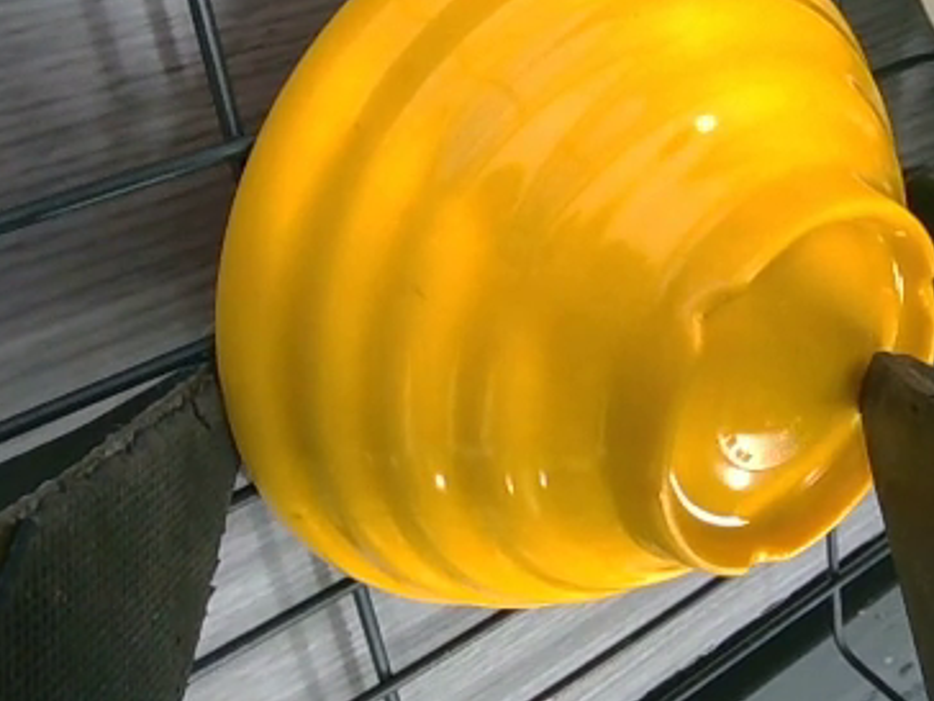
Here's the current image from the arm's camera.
Prompt: Is the orange-yellow bowl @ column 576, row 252 less than 0.72 inches from the gripper's fingertips?
Response: nope

